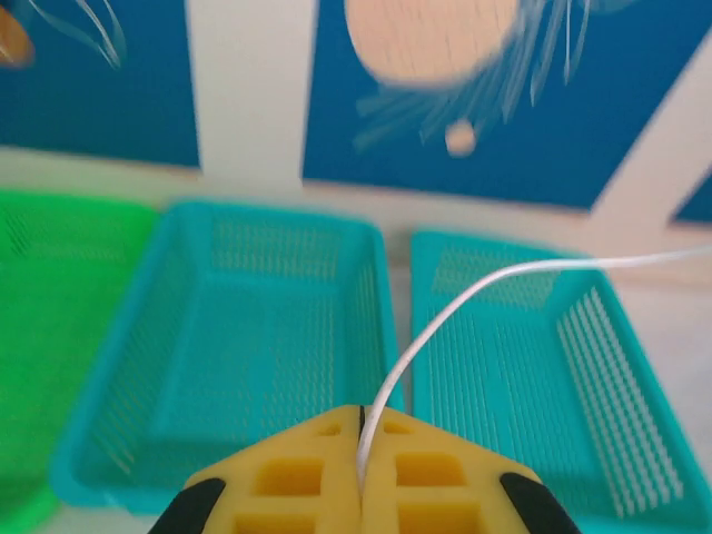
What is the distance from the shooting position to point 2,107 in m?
0.478

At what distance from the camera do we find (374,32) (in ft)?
1.458

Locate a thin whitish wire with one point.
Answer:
(445,312)

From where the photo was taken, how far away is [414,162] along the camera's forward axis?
1.812 feet

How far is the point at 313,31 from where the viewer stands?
441 millimetres

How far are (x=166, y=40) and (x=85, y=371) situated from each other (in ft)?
1.158

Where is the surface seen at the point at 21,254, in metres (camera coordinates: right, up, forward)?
(-0.418, 0.015, 0.541)

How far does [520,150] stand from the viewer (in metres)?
0.547

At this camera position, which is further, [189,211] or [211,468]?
[189,211]

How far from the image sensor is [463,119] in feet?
1.689

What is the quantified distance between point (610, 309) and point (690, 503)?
0.707 ft

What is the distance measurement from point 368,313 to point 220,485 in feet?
1.420

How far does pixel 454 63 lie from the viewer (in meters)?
0.470

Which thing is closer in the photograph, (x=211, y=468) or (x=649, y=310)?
(x=211, y=468)

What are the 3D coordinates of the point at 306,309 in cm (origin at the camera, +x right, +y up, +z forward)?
(-6.5, -5.6, 57.0)

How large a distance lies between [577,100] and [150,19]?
1.538 ft

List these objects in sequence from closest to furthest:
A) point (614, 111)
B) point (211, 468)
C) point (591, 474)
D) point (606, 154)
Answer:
point (211, 468), point (591, 474), point (614, 111), point (606, 154)

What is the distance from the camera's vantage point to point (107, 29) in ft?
1.408
